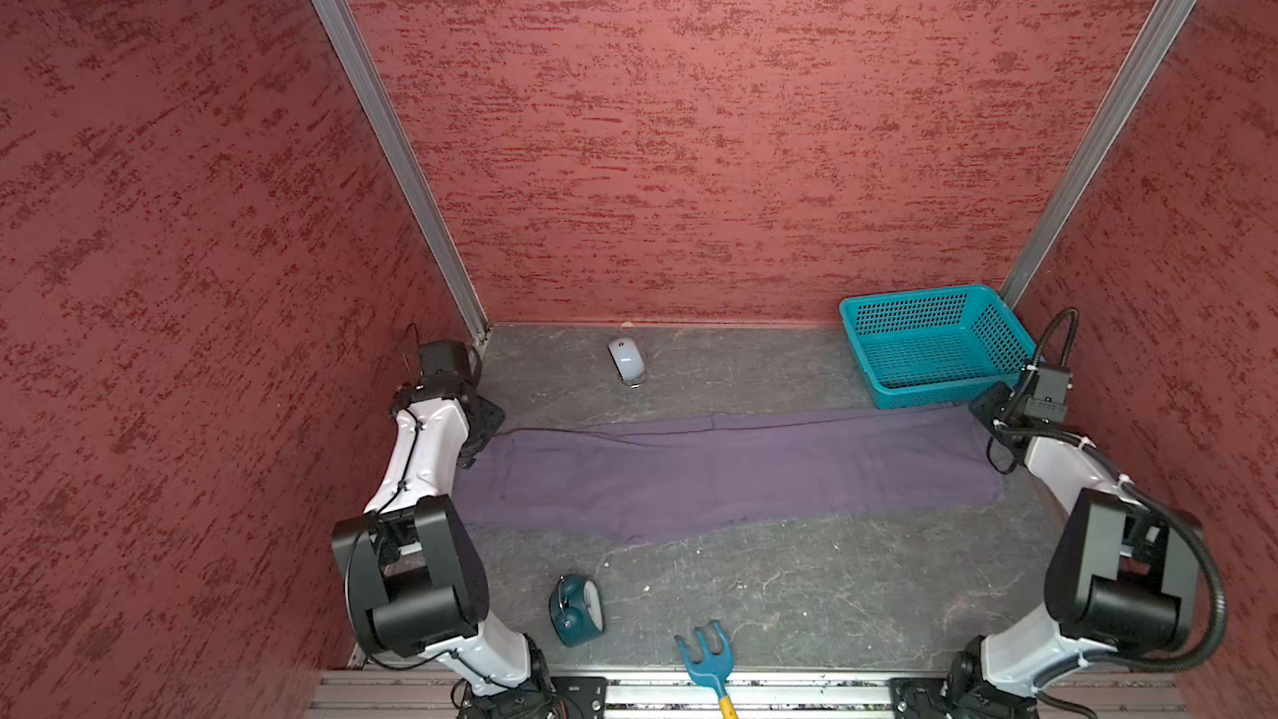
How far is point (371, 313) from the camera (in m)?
0.884
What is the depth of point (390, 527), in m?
0.473
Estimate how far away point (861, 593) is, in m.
0.863
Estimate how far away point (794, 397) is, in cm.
111.0
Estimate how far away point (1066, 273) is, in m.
1.023
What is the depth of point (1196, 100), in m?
0.754
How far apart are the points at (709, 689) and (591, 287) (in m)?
0.822
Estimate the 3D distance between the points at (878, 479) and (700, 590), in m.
0.383
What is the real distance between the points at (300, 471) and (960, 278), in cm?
124.3
